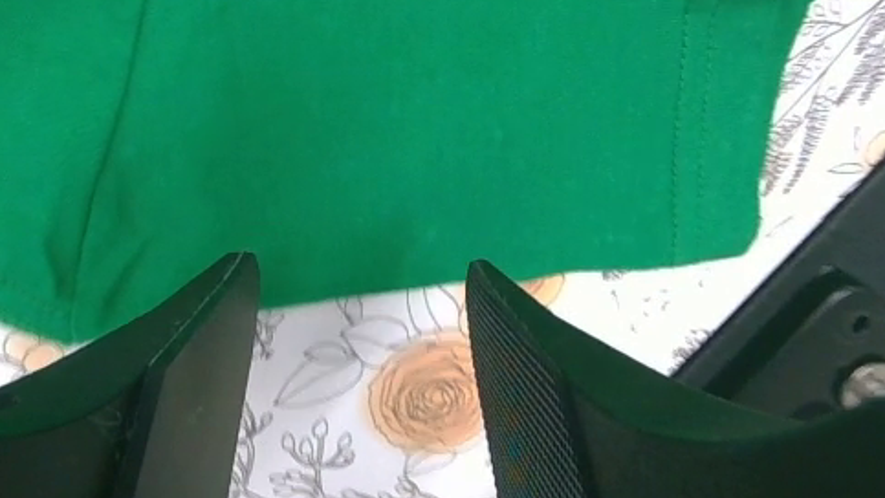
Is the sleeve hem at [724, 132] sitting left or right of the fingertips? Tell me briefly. Right, that's it.
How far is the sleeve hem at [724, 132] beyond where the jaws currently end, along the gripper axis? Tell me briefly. 0.042m from the fingertips.
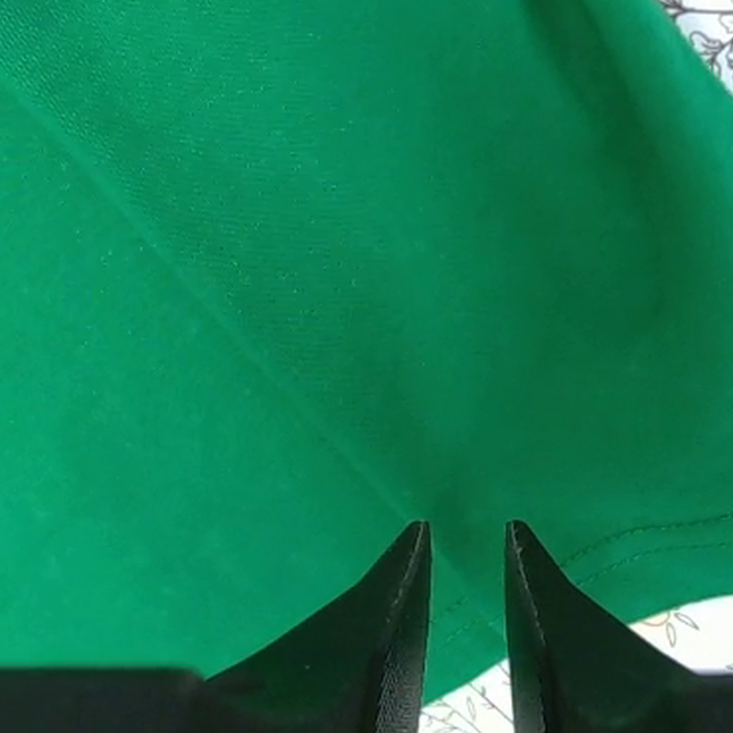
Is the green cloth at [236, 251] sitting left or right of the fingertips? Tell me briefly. Left, that's it.
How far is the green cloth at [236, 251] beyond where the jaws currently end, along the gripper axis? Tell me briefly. 0.043m from the fingertips.
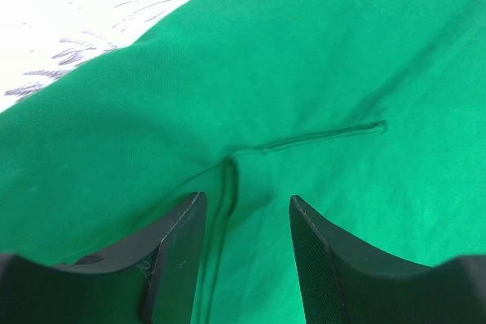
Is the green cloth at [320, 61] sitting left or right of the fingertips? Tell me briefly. Right, that's it.
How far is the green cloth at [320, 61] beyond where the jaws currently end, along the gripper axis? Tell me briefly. 0.063m from the fingertips.
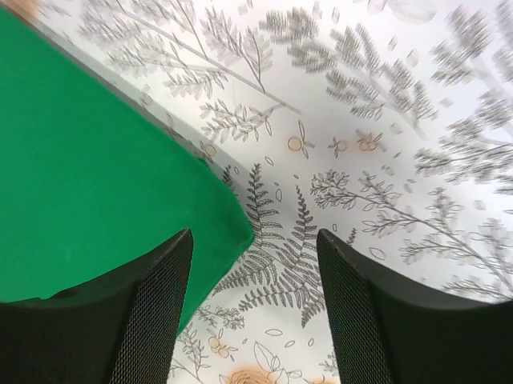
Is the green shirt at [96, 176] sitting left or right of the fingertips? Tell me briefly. Left, that's it.
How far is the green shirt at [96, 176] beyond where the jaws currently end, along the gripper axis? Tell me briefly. 0.067m from the fingertips.
